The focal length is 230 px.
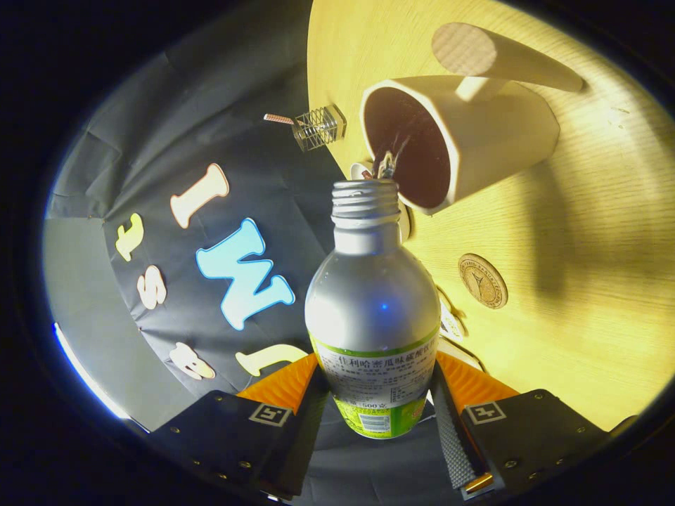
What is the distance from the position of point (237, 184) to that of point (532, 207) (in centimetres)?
82.5

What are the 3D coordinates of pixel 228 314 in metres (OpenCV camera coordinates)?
(-0.403, 0.243, 0.740)

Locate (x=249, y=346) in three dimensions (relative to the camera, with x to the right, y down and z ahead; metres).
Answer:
(-0.338, 0.378, 0.738)

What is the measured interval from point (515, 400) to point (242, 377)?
0.977 metres

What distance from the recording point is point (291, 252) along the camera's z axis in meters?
0.723

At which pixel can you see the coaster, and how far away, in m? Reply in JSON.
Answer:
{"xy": [482, 280], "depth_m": 0.281}

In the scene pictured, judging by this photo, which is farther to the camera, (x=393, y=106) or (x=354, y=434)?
(x=354, y=434)

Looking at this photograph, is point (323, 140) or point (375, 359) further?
point (323, 140)

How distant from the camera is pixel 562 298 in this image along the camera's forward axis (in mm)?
148

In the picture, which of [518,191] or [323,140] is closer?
[518,191]

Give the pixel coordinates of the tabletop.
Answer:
(598, 253)

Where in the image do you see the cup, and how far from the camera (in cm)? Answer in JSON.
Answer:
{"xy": [457, 137], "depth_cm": 6.5}

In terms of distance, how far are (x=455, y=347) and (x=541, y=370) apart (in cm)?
27.1

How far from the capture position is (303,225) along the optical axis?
721 mm

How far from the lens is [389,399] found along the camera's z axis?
9.1 cm

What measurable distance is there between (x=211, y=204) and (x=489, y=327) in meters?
0.912

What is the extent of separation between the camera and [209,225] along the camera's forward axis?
74.4cm

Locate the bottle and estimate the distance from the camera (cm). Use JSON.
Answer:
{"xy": [373, 309], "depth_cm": 8.1}

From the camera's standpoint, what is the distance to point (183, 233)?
29.65 inches

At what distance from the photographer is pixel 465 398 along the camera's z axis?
70 millimetres

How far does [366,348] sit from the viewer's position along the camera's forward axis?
0.082 meters
